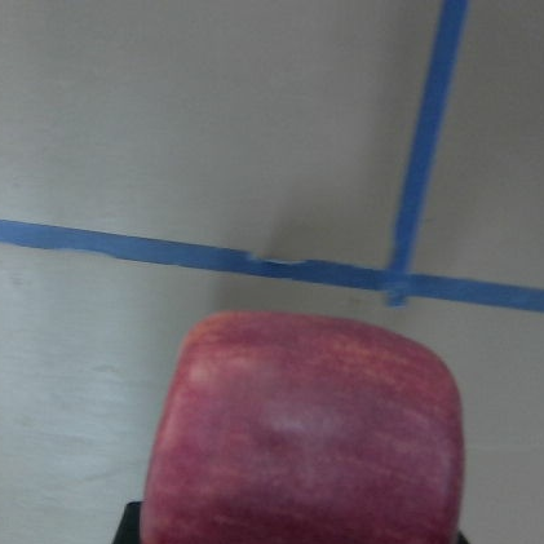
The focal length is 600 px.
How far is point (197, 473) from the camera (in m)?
0.124
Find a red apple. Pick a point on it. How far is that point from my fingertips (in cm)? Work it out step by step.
Where the fingertips would meet: at (279, 526), depth ≈ 16.0 cm
Red apple: at (305, 477), depth ≈ 12.1 cm
Forward = object depth - fingertip depth = 12.1 - 16.0 = -3.9 cm
Right of the fingertips ≈ 0.2 cm
Down from the fingertips ≈ -2.4 cm
Straight-line distance = √(forward² + right² + down²) = √((-3.9)² + 0.2² + (-2.4)²) = 4.6 cm
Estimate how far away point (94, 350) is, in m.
0.266
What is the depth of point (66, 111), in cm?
23.8
